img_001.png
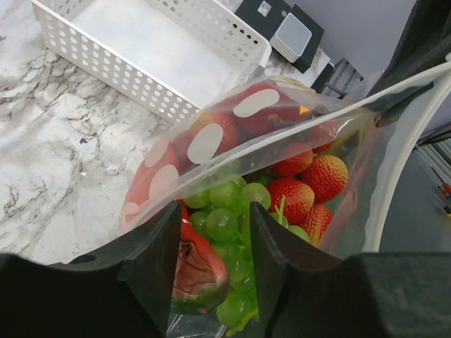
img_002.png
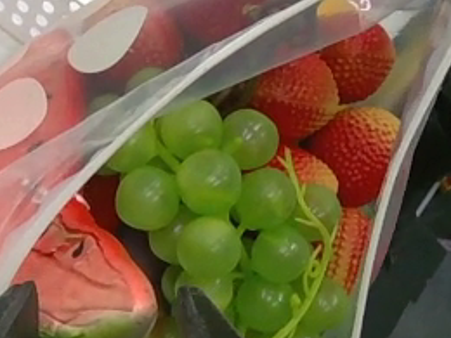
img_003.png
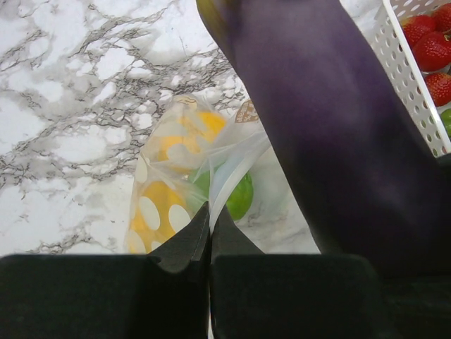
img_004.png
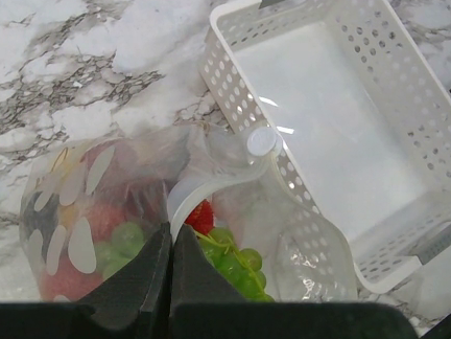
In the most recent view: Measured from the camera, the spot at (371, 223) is 471 mm away.
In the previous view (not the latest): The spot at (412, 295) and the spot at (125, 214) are 347 mm apart.
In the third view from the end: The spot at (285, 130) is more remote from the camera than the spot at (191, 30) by 72 mm.
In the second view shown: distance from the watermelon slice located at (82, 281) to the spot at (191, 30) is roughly 72 mm
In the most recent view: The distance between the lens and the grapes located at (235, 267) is 253 mm.
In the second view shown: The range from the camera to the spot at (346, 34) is 178 mm.
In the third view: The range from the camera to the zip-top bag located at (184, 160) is 296 mm.
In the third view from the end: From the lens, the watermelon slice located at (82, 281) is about 150 mm away.
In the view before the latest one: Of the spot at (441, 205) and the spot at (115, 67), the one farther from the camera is the spot at (115, 67).
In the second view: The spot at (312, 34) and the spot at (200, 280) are 75 mm apart.
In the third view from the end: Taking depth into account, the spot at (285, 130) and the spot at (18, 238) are 125 mm apart.
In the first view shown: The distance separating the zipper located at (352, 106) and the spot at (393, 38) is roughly 686 mm.
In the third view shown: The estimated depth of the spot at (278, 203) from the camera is 334 mm.
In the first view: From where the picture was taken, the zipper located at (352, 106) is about 116 mm away.
